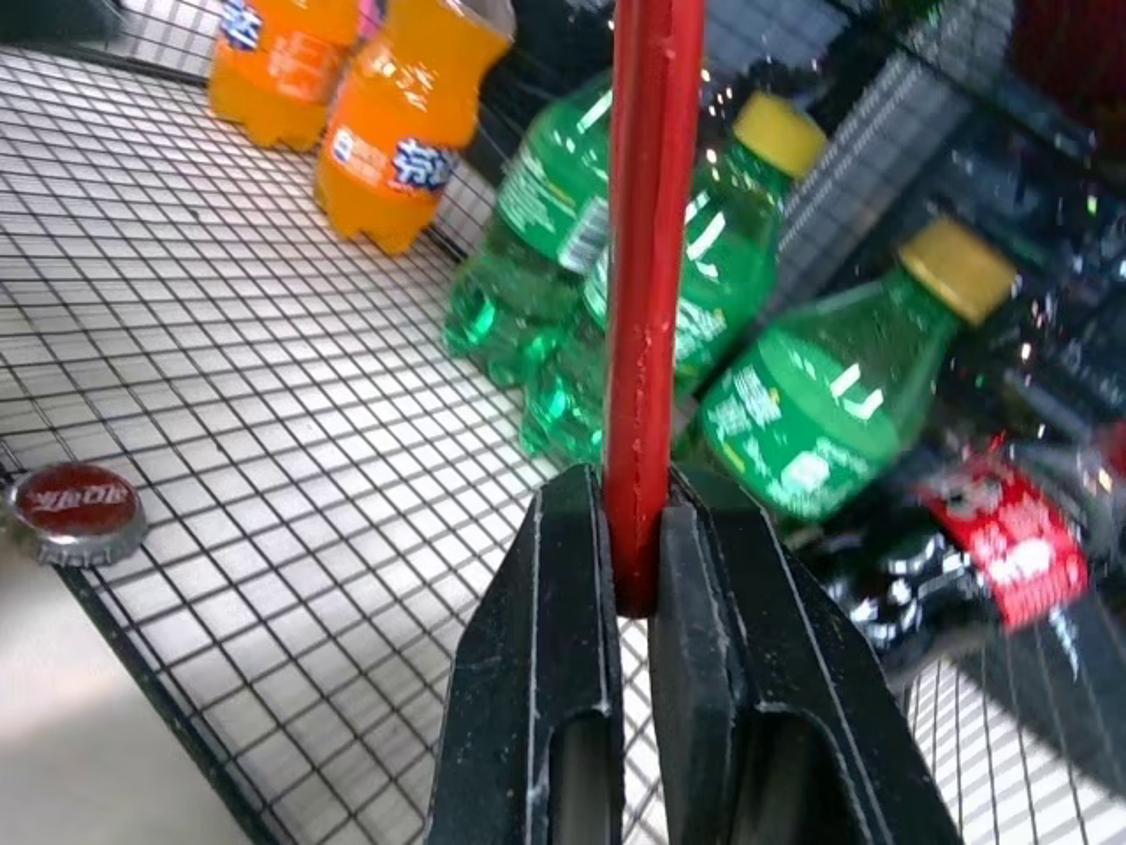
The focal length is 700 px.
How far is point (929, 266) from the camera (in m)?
0.204
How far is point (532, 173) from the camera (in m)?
0.274
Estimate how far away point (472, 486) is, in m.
0.260
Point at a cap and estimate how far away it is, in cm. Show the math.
Location: (963, 271)
Edges: (919, 234), (1001, 302)
Apparent span = sqrt((1001 - 919)^2 + (302 - 234)^2) = 107 px
Real span: about 3.1 cm
Depth = focal length * real span / apparent span = 700 * 3.1 / 107 = 20.3 cm
